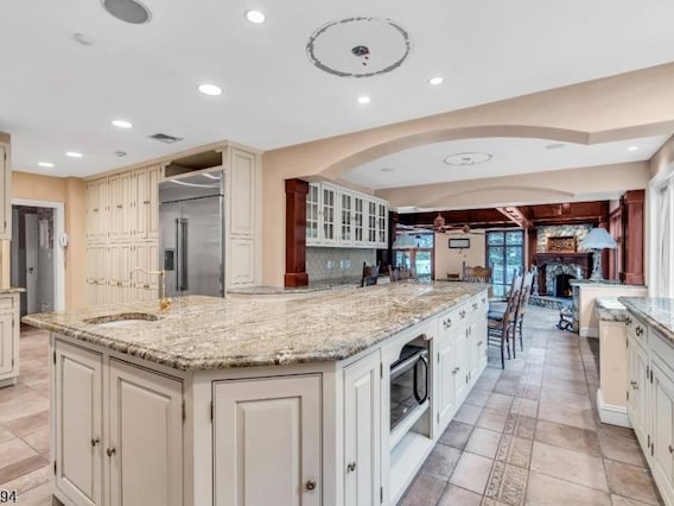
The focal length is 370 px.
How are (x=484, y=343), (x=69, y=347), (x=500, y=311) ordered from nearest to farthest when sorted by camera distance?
(x=69, y=347) < (x=484, y=343) < (x=500, y=311)

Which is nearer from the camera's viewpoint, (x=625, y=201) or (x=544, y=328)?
(x=625, y=201)

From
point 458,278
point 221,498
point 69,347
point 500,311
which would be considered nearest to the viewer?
point 221,498

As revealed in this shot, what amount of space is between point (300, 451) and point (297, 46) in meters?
2.17

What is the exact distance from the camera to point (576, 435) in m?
2.60

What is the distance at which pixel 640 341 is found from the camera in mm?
2244

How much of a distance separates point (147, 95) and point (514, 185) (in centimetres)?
510

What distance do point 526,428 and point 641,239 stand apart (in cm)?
385

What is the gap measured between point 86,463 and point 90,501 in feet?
0.52

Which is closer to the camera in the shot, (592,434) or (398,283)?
(592,434)

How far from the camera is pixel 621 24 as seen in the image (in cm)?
203

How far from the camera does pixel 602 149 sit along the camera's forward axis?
433 centimetres

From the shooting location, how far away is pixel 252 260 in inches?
173

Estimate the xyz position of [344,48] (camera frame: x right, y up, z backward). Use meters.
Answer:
(0.05, 1.25, -2.25)

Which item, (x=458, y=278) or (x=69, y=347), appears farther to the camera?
(x=458, y=278)

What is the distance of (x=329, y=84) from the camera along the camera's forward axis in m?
2.74

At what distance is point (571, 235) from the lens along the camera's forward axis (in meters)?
11.1

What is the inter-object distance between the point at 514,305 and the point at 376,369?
335cm

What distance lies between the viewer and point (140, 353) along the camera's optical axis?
1.27 meters

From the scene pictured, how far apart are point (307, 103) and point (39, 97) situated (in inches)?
83.9

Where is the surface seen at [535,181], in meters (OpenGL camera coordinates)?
(3.00, 1.08, -5.62)

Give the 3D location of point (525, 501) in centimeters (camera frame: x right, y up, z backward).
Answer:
(97, -128, -192)

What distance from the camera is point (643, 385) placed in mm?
2189
